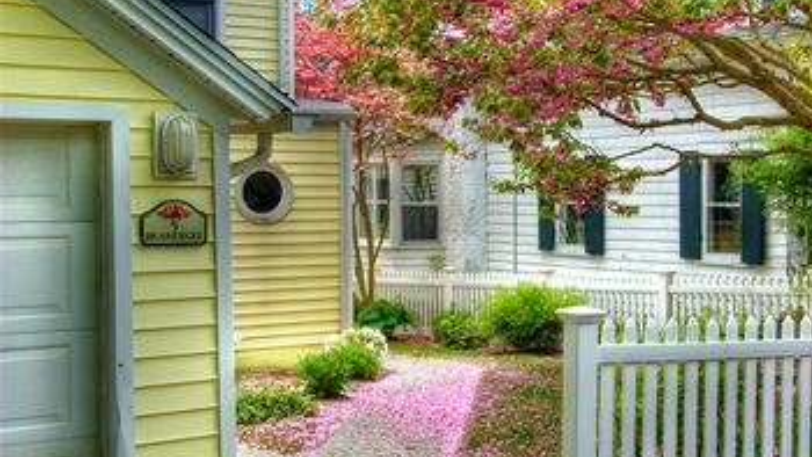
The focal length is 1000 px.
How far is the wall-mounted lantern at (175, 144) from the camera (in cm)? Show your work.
Edges: (175, 111), (175, 179)
True size: about 37.2 cm
Apparent size = 179 - 111 = 68 px
Distance = focal length * true size / apparent size = 1000 * 37.2 / 68 = 547.1 cm
